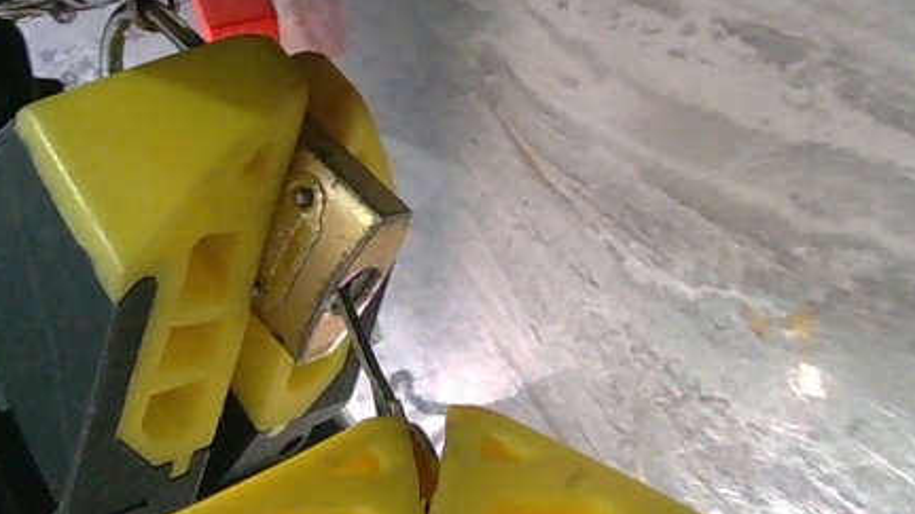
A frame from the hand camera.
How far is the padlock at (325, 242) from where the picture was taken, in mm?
118mm
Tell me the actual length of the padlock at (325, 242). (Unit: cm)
3.2cm
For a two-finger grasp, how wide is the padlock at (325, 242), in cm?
1.9cm
